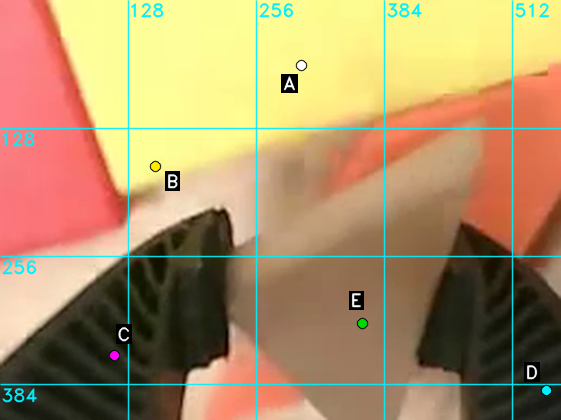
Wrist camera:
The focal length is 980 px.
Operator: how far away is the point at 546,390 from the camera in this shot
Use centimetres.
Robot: Around 9.6 cm.
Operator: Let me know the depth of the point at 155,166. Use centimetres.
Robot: Around 12.4 cm.
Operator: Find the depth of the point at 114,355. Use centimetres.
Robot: Around 10.0 cm.
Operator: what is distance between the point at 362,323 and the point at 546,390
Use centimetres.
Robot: Around 2.5 cm.
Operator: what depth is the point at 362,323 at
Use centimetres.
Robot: Around 11.5 cm.
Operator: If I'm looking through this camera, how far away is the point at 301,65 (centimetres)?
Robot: Around 11.9 cm.
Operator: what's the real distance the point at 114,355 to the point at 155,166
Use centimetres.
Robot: Around 3.2 cm.
